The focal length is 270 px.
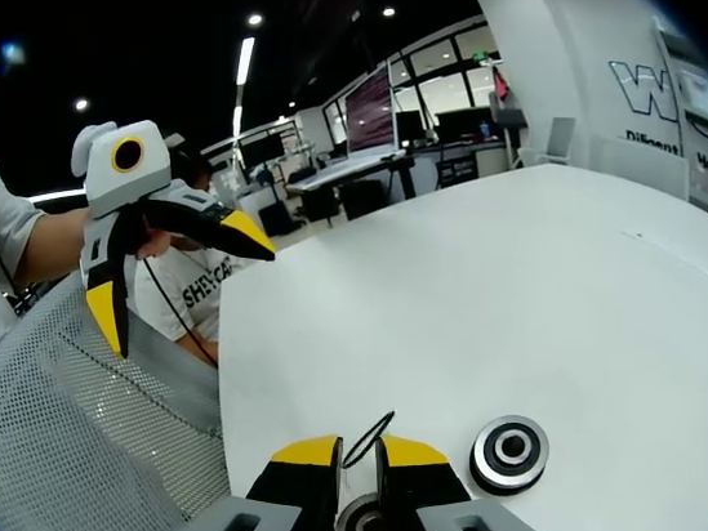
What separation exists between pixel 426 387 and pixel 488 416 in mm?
50

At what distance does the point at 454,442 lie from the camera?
0.415ft

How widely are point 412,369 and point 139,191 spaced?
0.853ft

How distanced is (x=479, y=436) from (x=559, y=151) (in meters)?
2.351

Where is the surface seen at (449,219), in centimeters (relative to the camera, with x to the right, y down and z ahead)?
(16.5, -8.3, 45.5)

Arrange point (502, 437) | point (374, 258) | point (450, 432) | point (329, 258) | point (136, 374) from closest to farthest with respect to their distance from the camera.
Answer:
point (502, 437) → point (450, 432) → point (136, 374) → point (374, 258) → point (329, 258)

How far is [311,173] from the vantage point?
818mm

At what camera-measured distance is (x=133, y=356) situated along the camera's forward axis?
0.182 meters

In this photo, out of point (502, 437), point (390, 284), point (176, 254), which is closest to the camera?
point (502, 437)

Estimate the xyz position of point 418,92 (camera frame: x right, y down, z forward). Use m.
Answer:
(0.936, -2.657, 3.457)

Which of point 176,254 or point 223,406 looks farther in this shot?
point 176,254

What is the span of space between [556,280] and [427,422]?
8.15 inches

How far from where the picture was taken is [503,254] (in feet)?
0.997

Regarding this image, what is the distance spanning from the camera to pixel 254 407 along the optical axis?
0.625 feet

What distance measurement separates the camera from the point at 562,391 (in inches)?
5.02

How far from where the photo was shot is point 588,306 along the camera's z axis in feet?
0.601

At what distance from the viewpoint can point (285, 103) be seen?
447.4 cm

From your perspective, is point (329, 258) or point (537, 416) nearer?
point (537, 416)

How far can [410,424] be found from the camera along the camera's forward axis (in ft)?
0.483

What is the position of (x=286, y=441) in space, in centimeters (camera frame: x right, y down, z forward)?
(-4.7, 11.9, 15.6)

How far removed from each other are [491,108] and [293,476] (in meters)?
2.742

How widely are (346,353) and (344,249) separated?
0.812 feet

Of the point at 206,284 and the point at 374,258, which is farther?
the point at 206,284
